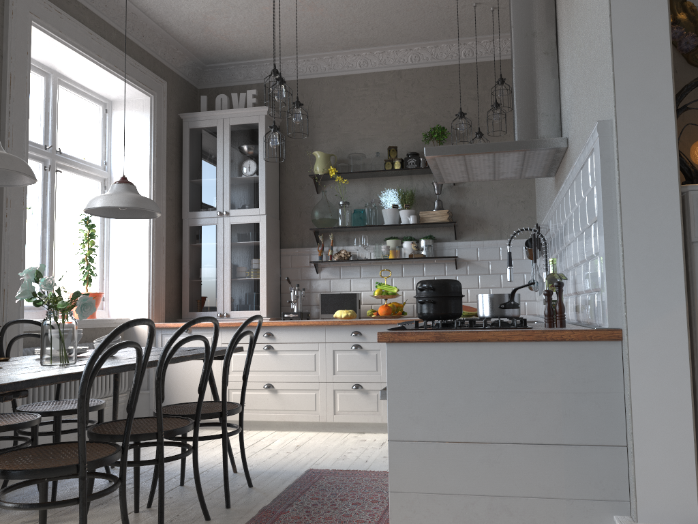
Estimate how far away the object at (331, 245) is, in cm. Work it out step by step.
Endpoints: (331, 232), (330, 260)
True span ≈ 25.4 cm
Apparent span = √((331 − 330)² + (260 − 232)²) = 28 px
Focal length ≈ 600 px
Depth = focal length × true span / apparent span = 600 × 25.4 / 28 = 544.3 cm
